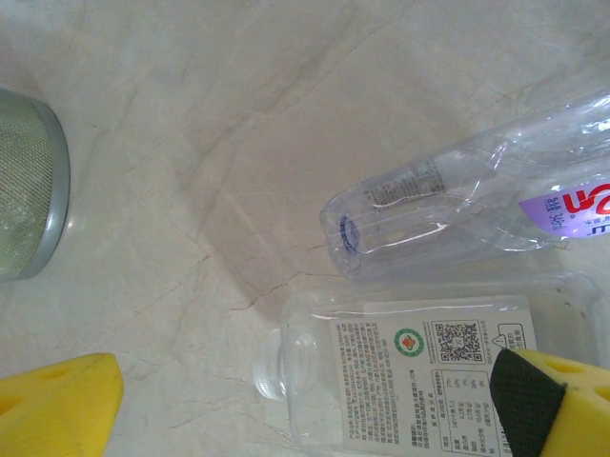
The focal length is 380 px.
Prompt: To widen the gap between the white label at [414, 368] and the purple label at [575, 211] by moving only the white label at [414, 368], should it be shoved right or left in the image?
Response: left

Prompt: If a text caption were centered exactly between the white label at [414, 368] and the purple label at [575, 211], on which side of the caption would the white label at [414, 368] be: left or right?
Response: left

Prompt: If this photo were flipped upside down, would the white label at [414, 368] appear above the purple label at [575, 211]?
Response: yes

